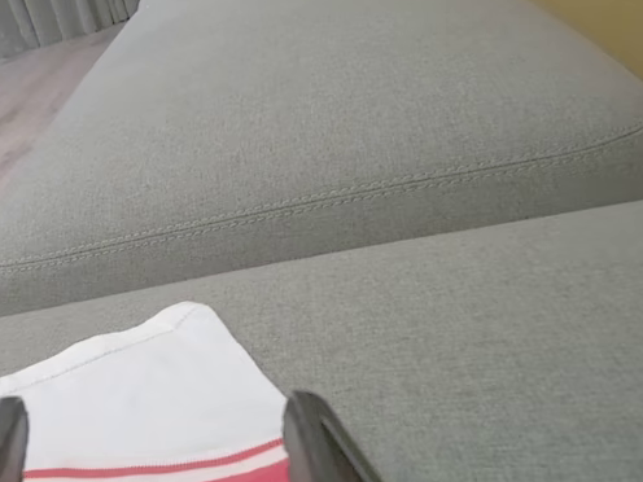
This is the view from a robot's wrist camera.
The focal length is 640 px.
Q: Between point column 431, row 244 and point column 274, row 360, which is further from where the shot was taken?
[A] point column 274, row 360
[B] point column 431, row 244
A: B
Q: Find out if point column 60, row 38 is farther than 160 cm from the camera
[A] Yes
[B] No
A: A
Q: Range to point column 156, row 474?
[A] 40.1 cm
[B] 18.9 cm
[C] 85.3 cm
A: B
